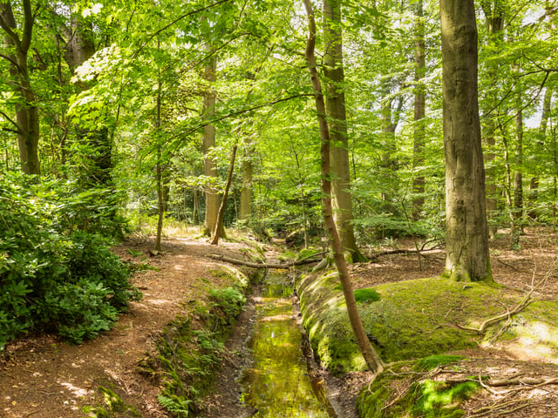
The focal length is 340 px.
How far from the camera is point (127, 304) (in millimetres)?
5250

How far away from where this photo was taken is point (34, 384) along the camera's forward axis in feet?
10.0

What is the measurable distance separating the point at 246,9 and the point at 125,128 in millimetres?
6462

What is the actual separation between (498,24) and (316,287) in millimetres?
11070

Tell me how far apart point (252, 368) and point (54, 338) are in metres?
3.26

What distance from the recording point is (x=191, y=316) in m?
5.98

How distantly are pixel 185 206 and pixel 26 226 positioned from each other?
19.9 metres

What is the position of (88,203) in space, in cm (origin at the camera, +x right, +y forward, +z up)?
(-300, 518, 9)

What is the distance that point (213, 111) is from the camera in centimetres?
459

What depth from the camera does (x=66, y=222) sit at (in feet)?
15.4

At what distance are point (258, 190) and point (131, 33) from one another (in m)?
18.7

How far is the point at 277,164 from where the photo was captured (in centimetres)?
1404

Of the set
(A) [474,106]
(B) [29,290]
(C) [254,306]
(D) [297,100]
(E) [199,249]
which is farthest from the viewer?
(E) [199,249]

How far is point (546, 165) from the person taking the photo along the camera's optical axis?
35.2 feet

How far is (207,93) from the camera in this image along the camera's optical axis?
39.0ft

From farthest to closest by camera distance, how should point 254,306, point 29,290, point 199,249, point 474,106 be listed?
point 199,249 → point 254,306 → point 474,106 → point 29,290

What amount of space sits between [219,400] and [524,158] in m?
10.6

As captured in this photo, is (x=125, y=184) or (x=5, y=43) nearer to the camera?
(x=125, y=184)

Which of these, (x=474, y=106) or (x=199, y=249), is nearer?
(x=474, y=106)

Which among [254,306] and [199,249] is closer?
[254,306]

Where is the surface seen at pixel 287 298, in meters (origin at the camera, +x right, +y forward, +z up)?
(0.25, 10.44, -2.78)

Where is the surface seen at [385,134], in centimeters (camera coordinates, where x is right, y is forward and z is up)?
(359, 1142, 251)

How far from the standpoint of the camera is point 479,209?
19.8ft
